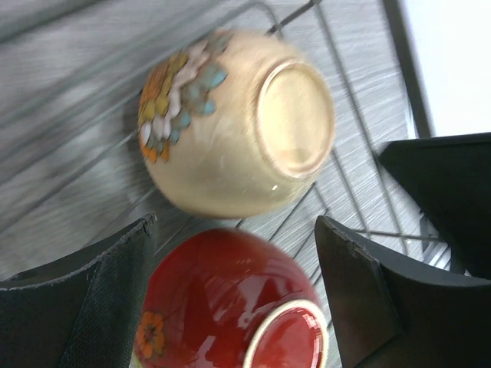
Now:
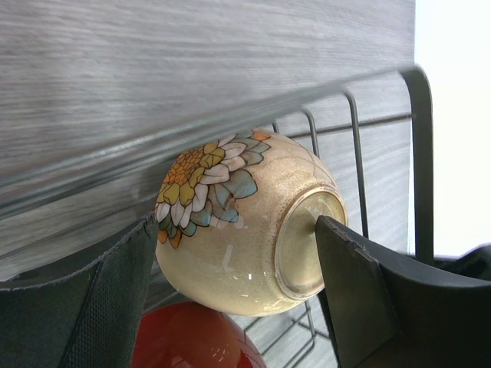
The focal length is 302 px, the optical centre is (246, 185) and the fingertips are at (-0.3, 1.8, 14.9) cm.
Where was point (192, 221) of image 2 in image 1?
[174, 126]
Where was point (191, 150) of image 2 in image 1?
[157, 65]
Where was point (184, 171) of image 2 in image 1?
[155, 85]
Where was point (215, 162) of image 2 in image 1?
[181, 66]
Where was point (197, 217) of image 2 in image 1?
[177, 121]
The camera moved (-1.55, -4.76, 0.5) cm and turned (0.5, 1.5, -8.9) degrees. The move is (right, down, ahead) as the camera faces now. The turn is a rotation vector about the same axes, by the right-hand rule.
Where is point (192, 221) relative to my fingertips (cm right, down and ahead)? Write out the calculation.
Match in image 1: (174, 126)
Lens distortion: small
Without the rotation = (174, 126) rotated by (-0.5, -1.5, 8.9) degrees = (176, 117)
Disparity in y = 117 - 221 = -104 px
Pixels from centre = 117 - 185 = -68 px
Depth = (focal length * move down - pixels from centre * move ahead) / disparity = (302 * (-4.76) - (-68) * 0.5) / (-104) = (-1437.52 - (-34)) / (-104) = -1403.52 / (-104) = 13.5 cm
Right of the camera = (x - centre x) * depth / focal length = (192 - 246) * 13.5 / 302 = -2.4 cm
Down from the camera = (y - centre y) * depth / focal length = (221 - 185) * 13.5 / 302 = 1.6 cm
From the fingertips = (right, down, depth) - fingertips = (-2.4, 1.6, 13.5) - (-0.3, 1.8, 14.9) = (-2.1, -0.2, -1.4) cm
Is that point where the fingertips would close? maybe
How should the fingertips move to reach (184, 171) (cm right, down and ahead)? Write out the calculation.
Match in image 1: (155, 85)
Lens distortion: small
Without the rotation = (155, 85) rotated by (-0.5, -1.5, 8.9) degrees = (163, 74)
Disparity in y = 74 - 171 = -97 px
Pixels from centre = 74 - 185 = -111 px
Depth = (focal length * move down - pixels from centre * move ahead) / disparity = (302 * (-4.76) - (-111) * 0.5) / (-97) = (-1437.52 - (-55.5)) / (-97) = -1382.02 / (-97) = 14.2 cm
Right of the camera = (x - centre x) * depth / focal length = (184 - 246) * 14.2 / 302 = -2.9 cm
Down from the camera = (y - centre y) * depth / focal length = (171 - 185) * 14.2 / 302 = -0.7 cm
From the fingertips = (right, down, depth) - fingertips = (-2.9, -0.7, 14.2) - (-0.3, 1.8, 14.9) = (-2.6, -2.5, -0.7) cm
Is that point where the fingertips would close? no
